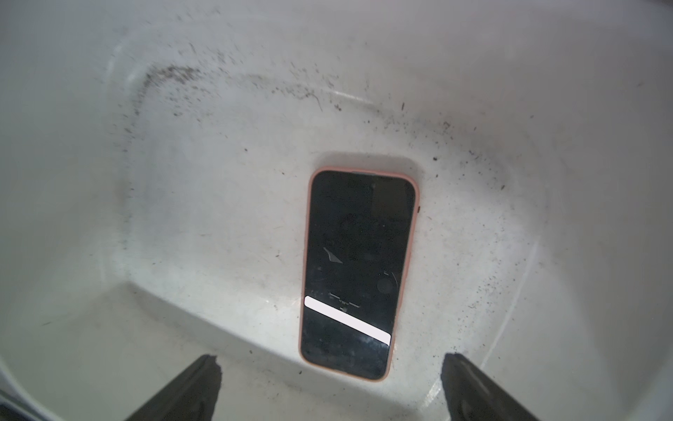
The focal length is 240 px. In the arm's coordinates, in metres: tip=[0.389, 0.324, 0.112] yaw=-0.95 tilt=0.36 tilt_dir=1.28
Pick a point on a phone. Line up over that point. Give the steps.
Phone: pixel (359, 273)
Where the gripper would land: (359, 270)
Gap right in the picture: about 0.000 m
Gap up in the picture: about -0.002 m
Picture right, in the arm's axes = (cos(yaw), sin(yaw)) = (cos(-0.95), sin(-0.95)) = (0.582, -0.813)
Picture up, in the arm's axes = (-sin(yaw), cos(yaw)) = (0.813, 0.582)
Move = gap right * picture right + gap up * picture up = 0.000 * (0.582, -0.813) + (-0.002) * (0.813, 0.582) = (-0.002, -0.001) m
New position = tip + move = (0.389, 0.324) + (-0.002, -0.001) = (0.387, 0.323) m
Length of the move = sqrt((-0.002)^2 + (-0.001)^2) = 0.002 m
Already lined up (within 0.02 m)? 0.002 < 0.02, so yes
